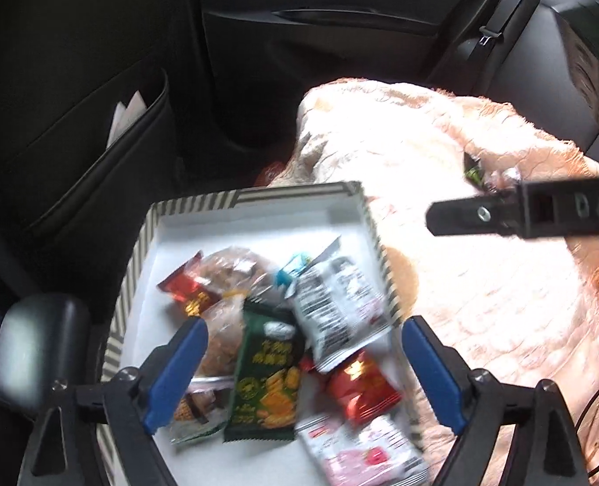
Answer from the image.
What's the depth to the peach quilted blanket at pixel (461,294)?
19.5 cm

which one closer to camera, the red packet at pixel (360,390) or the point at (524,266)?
The red packet at pixel (360,390)

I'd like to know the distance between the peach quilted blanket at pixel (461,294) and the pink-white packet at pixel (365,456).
14.9 cm

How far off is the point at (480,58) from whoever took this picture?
42.9 cm

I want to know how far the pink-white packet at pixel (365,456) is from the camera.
11.9 cm

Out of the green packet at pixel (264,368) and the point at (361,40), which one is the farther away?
The point at (361,40)

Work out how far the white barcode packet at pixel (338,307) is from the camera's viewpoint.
16.8 cm

